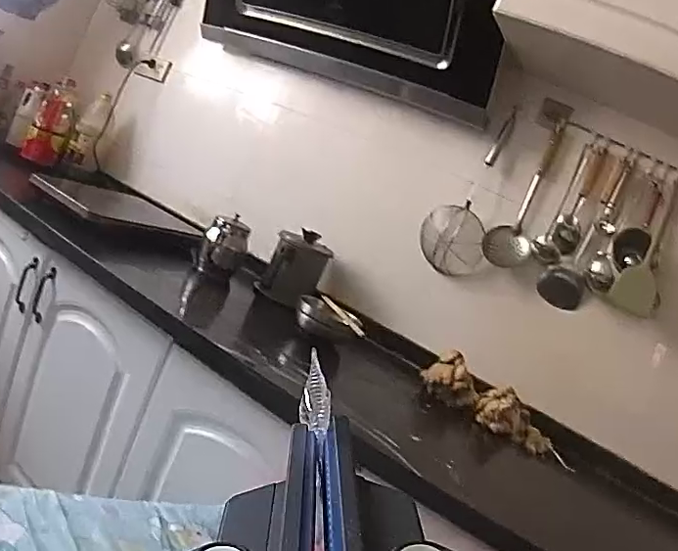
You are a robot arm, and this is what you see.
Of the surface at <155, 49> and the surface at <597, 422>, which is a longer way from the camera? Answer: The surface at <155, 49>
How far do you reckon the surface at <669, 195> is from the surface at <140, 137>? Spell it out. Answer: One hundred fifty-one centimetres
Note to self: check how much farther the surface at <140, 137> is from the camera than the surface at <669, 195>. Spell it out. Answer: Sixty-five centimetres
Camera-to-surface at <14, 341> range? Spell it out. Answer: One hundred twenty centimetres
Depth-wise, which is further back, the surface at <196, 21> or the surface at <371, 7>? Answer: The surface at <196, 21>
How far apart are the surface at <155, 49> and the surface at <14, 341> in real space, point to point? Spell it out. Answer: One hundred nine centimetres
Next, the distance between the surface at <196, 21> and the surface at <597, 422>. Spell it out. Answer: One hundred sixty-two centimetres
